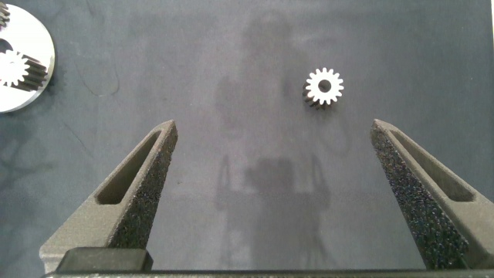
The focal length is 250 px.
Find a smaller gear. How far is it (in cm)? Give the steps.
Pixel: (23, 72)
Edge pixels: (17, 88), (25, 55)
Span in the image = √((25 − 17)² + (88 − 55)²) = 34 px
Real span ≈ 3.8 cm
Distance from the camera = focal length × real span / span in the image = 250 × 3.8 / 34 = 27.9 cm
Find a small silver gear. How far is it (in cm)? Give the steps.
Pixel: (323, 87)
Edge pixels: (309, 74), (336, 101)
Span in the image = √((336 − 309)² + (101 − 74)²) = 38 px
Real span ≈ 4.2 cm
Distance from the camera = focal length × real span / span in the image = 250 × 4.2 / 38 = 27.6 cm
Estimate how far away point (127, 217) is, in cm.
7.5
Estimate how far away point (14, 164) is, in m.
0.310
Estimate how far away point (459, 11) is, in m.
0.304
